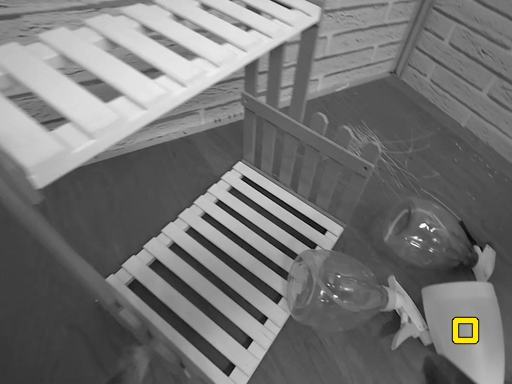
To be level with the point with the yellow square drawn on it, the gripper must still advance eighteen centimetres.
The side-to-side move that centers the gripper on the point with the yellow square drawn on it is twenty-one centimetres right.
